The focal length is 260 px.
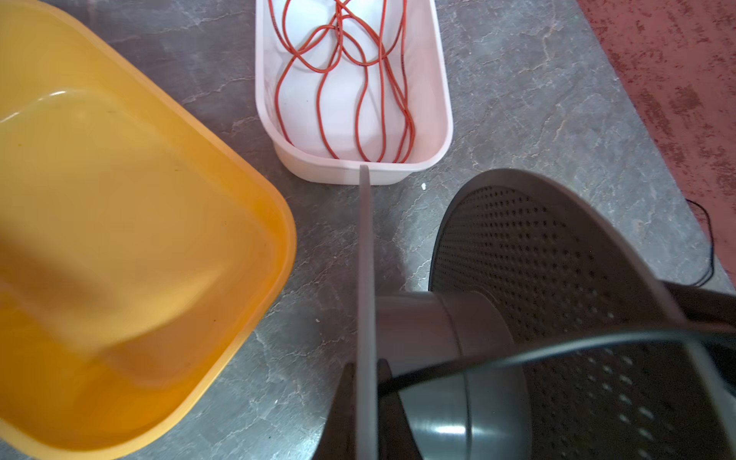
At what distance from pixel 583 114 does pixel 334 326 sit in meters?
0.468

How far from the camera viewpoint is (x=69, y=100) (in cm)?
20.2

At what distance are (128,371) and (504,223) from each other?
9.89 inches

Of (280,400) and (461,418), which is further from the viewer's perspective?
(280,400)

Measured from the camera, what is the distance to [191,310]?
19.9 centimetres

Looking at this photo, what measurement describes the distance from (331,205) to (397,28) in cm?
21.3

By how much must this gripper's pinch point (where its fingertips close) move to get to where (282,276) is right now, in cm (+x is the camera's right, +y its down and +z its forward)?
(-5.2, -2.2, 7.0)

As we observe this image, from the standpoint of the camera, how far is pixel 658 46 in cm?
44.0

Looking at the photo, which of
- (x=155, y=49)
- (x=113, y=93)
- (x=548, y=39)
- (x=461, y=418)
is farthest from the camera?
(x=548, y=39)

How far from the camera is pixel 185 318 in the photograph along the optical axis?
0.197 m

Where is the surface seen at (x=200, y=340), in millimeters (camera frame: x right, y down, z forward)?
(-125, 80, 196)

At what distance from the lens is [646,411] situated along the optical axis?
59mm

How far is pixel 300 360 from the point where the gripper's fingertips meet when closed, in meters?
0.143

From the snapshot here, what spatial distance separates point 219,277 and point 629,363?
23.4cm

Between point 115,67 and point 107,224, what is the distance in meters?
0.104

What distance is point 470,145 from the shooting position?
32.0 cm

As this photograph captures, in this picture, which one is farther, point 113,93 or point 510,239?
point 113,93

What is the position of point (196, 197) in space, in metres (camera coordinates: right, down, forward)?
(-0.141, -0.024, 0.217)

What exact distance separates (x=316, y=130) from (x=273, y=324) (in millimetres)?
175

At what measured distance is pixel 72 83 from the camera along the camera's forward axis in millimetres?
199

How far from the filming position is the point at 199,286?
0.204m

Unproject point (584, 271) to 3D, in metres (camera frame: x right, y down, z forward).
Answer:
(0.063, 0.012, 0.074)

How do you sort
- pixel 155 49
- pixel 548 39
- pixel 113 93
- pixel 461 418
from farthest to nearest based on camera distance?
pixel 548 39, pixel 155 49, pixel 113 93, pixel 461 418

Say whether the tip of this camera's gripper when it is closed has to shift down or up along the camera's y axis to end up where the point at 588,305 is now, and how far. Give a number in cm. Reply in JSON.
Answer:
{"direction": "up", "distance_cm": 3.1}

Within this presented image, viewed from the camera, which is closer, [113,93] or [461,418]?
[461,418]

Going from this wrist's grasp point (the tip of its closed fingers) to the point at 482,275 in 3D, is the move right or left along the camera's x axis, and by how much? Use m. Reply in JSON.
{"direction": "right", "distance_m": 0.058}

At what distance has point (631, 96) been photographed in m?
0.489
